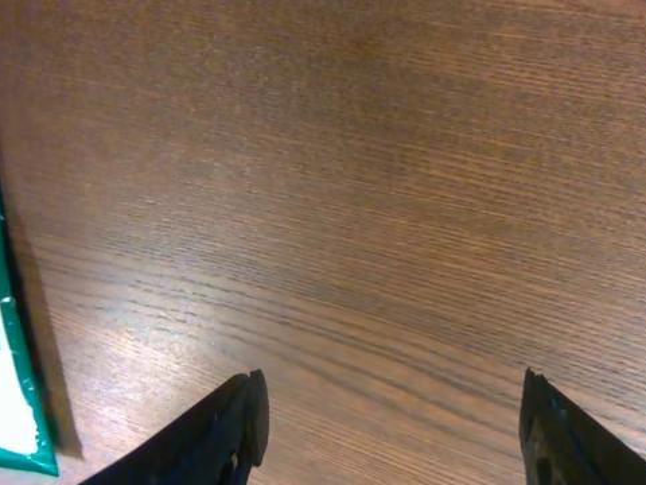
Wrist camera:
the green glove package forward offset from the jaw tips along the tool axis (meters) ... 0.11
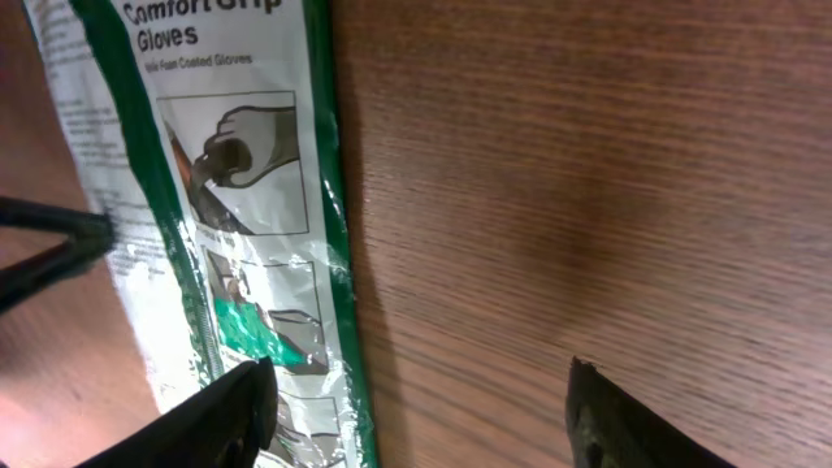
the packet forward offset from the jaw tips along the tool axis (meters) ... 0.05
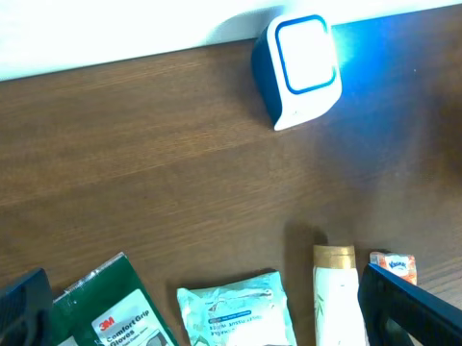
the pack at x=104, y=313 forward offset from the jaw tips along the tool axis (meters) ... 0.16
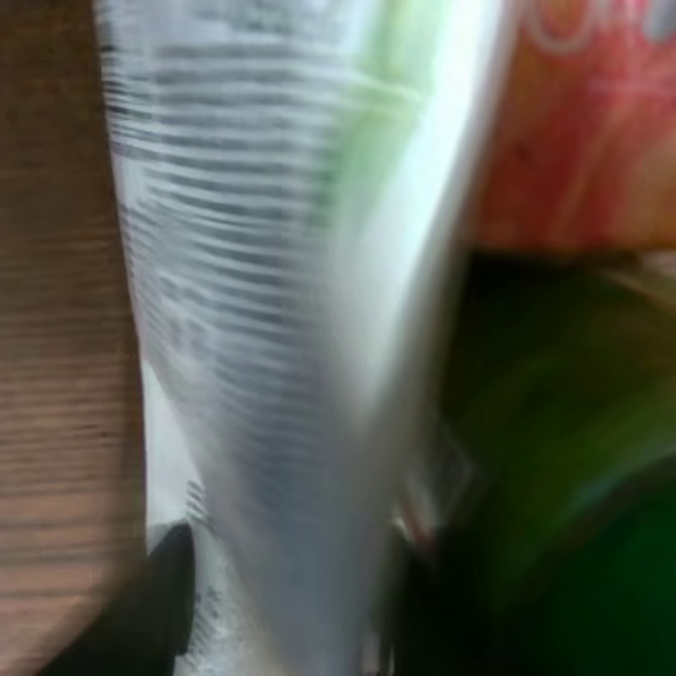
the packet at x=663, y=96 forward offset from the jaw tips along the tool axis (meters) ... 0.03
